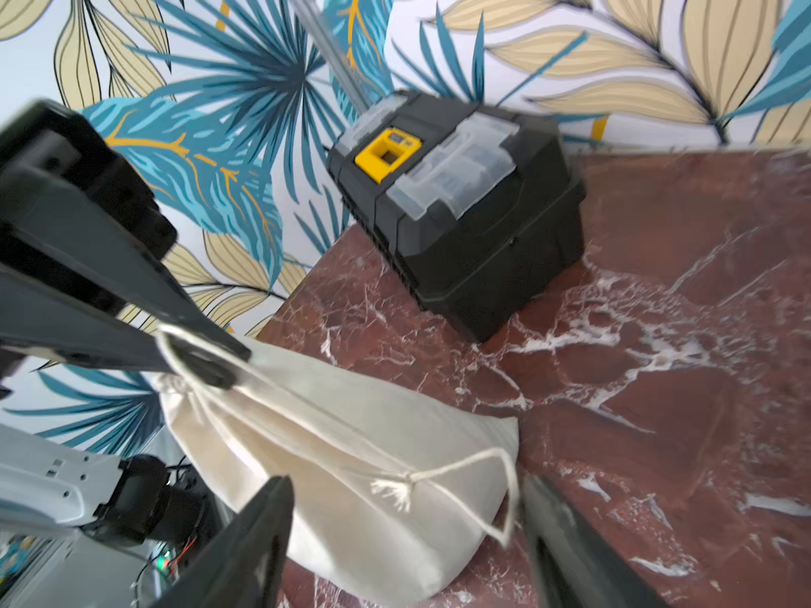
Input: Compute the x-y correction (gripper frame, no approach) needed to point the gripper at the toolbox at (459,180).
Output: 0.048 m right, then 0.037 m up
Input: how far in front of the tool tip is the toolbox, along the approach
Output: about 0.273 m
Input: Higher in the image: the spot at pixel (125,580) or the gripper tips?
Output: the gripper tips
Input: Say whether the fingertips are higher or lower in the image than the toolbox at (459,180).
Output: lower
